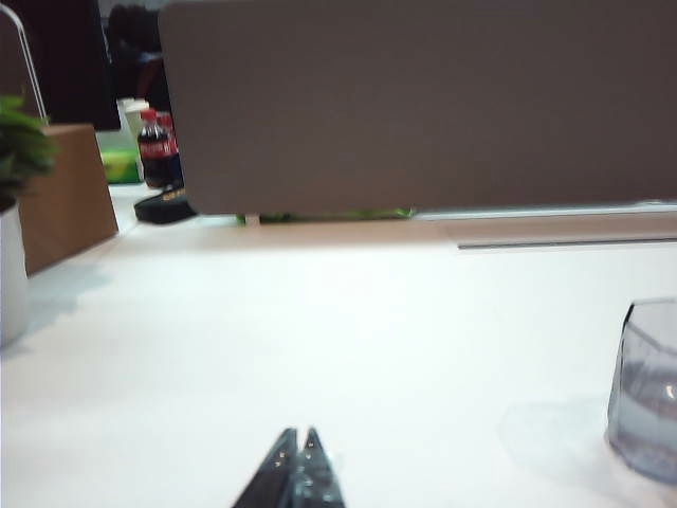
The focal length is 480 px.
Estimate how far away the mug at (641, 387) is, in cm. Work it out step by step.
Physical size ~ 11.9 cm
Endpoints: (641, 301), (641, 474)
Apparent size = 474 - 301 = 173 px
Distance from the camera = focal length * physical size / apparent size = 480 * 11.9 / 173 = 33.0 cm
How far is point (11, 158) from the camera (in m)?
0.500
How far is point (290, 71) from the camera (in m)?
0.731
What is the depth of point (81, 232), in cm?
75.0
